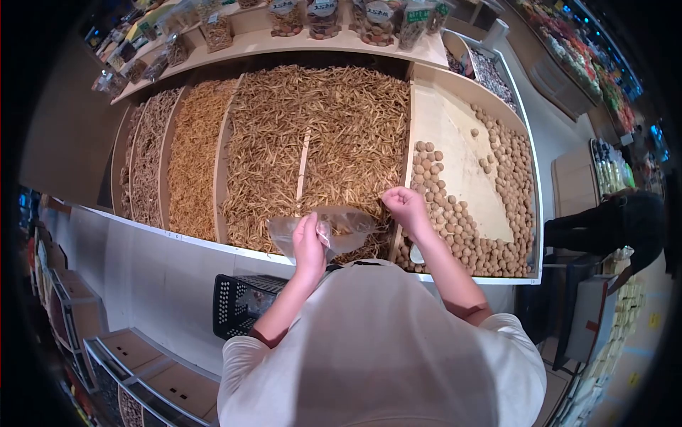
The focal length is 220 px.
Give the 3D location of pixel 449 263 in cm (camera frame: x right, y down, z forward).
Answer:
(21.7, 8.7, 42.7)

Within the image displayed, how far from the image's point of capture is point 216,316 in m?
0.959

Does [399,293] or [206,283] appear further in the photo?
[206,283]

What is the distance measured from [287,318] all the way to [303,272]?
4.08 inches

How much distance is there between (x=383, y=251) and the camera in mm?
691

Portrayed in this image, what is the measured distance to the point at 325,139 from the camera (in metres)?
0.576

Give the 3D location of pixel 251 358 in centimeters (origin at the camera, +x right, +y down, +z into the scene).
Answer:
(-16.2, 22.4, 28.4)

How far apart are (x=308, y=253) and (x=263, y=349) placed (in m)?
0.206

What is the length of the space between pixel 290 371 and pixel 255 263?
1268mm

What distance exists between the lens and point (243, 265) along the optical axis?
1.408 meters

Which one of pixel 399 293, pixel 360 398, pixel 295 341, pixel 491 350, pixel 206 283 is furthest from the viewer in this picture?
pixel 206 283

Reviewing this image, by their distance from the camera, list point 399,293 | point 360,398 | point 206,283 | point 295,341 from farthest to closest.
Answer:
1. point 206,283
2. point 399,293
3. point 295,341
4. point 360,398

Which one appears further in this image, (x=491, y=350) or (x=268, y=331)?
(x=268, y=331)

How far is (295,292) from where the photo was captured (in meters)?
0.406

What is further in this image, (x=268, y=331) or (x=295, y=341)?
(x=268, y=331)

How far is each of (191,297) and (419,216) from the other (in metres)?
1.953

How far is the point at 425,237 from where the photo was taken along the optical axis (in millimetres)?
447

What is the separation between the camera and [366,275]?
0.435 metres

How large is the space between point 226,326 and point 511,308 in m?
2.121

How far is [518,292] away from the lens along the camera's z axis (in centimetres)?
138.6

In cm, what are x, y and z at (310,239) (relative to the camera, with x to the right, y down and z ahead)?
(-7.3, 3.0, 40.1)

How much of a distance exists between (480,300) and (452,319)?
7.12 inches

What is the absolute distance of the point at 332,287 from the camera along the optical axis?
399 millimetres
